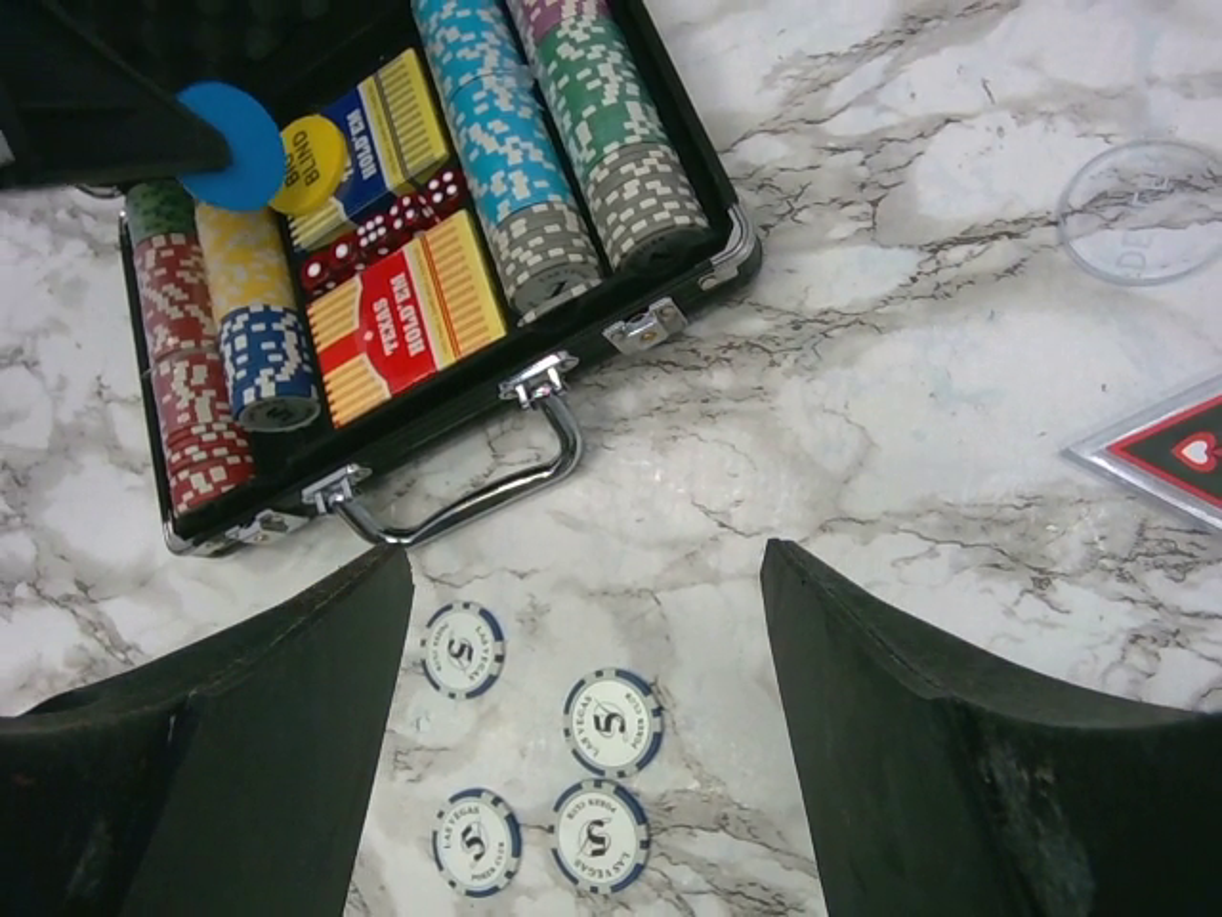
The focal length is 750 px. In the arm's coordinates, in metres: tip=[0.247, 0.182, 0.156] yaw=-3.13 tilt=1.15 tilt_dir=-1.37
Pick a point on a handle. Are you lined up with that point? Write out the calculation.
Handle: at (480, 507)
Spot straight below the gripper: (748, 599)
Offset right in the picture ≈ -0.110 m
Offset up in the picture ≈ 0.042 m
Picture right, in the arm's axes = (cos(yaw), sin(yaw)) = (cos(-3.13), sin(-3.13)) = (-1.000, -0.012)
Picture up, in the arm's axes = (-sin(yaw), cos(yaw)) = (0.012, -1.000)
Move = offset right × picture right + offset up × picture up = -0.110 × (-1.000, -0.012) + 0.042 × (0.012, -1.000) = (0.111, -0.041) m
Goal = tip + move = (0.247, 0.182) + (0.111, -0.041) = (0.358, 0.141) m
Length of the move = √(0.111² + (-0.041)²) = 0.118 m
Lined up (within 0.02 m)? 0.118 ≥ 0.02, so no
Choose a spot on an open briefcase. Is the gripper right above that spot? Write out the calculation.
Open briefcase: at (459, 434)
Spot straight below the gripper: (748, 599)
Offset right in the picture ≈ -0.125 m
Offset up in the picture ≈ 0.077 m
Picture right, in the arm's axes = (cos(yaw), sin(yaw)) = (cos(-3.13), sin(-3.13)) = (-1.000, -0.012)
Picture up, in the arm's axes = (-sin(yaw), cos(yaw)) = (0.012, -1.000)
Move = offset right × picture right + offset up × picture up = -0.125 × (-1.000, -0.012) + 0.077 × (0.012, -1.000) = (0.126, -0.075) m
Goal = tip + move = (0.247, 0.182) + (0.126, -0.075) = (0.373, 0.107) m
Length of the move = √(0.126² + (-0.075)²) = 0.147 m
Lined up (within 0.02 m)? 0.147 ≥ 0.02, so no
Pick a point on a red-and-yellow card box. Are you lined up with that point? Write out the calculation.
Red-and-yellow card box: at (403, 310)
Spot straight below the gripper: (748, 599)
Offset right in the picture ≈ -0.136 m
Offset up in the picture ≈ 0.127 m
Picture right, in the arm's axes = (cos(yaw), sin(yaw)) = (cos(-3.13), sin(-3.13)) = (-1.000, -0.012)
Picture up, in the arm's axes = (-sin(yaw), cos(yaw)) = (0.012, -1.000)
Move = offset right × picture right + offset up × picture up = -0.136 × (-1.000, -0.012) + 0.127 × (0.012, -1.000) = (0.138, -0.125) m
Goal = tip + move = (0.247, 0.182) + (0.138, -0.125) = (0.385, 0.057) m
Length of the move = √(0.138² + (-0.125)²) = 0.186 m
Lined up (within 0.02 m)? 0.186 ≥ 0.02, so no
